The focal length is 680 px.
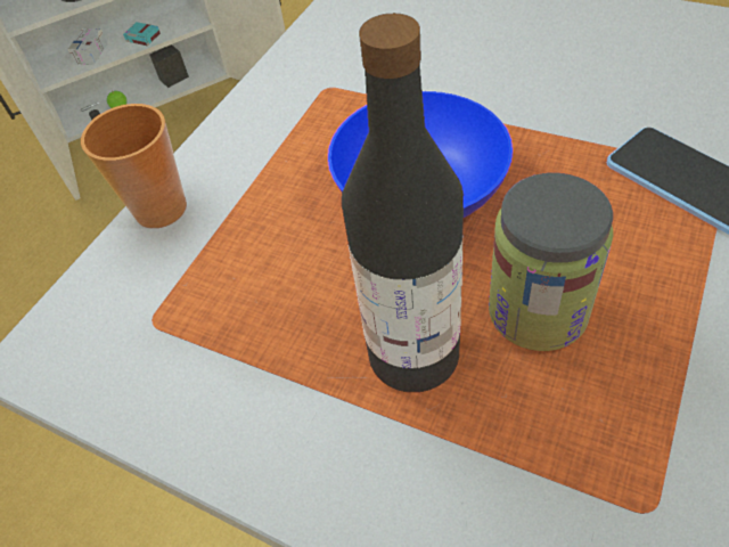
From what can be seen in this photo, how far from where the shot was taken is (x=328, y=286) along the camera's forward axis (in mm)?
617

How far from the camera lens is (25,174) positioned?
2051mm

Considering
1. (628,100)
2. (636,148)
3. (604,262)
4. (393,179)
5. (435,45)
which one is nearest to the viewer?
(393,179)

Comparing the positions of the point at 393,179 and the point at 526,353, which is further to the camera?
the point at 526,353

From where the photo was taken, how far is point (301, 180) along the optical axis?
2.311ft

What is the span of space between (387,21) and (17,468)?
4.802 feet

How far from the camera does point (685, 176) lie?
0.65 meters

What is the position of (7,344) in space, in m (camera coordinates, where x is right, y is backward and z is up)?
(-0.323, -0.614, -0.064)

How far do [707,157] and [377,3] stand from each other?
465 millimetres

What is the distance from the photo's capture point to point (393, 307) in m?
0.45

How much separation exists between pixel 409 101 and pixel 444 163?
58 millimetres

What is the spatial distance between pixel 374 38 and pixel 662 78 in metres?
0.54

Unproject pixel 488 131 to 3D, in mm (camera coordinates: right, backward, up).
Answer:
(121, -665, 139)

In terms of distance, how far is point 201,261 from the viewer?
2.133 feet

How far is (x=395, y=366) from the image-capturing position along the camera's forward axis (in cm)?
51.5

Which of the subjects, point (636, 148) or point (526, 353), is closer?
point (526, 353)

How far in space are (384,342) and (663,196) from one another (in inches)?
12.91

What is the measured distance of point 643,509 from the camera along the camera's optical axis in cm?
47.2

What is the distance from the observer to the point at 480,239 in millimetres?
633

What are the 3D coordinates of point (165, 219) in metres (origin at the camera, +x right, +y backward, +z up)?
(-0.198, -0.677, 0.054)

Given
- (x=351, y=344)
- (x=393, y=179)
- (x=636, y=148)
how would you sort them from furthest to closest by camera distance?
(x=636, y=148)
(x=351, y=344)
(x=393, y=179)

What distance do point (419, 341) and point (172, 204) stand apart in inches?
12.48

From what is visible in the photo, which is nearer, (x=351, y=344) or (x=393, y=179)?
(x=393, y=179)
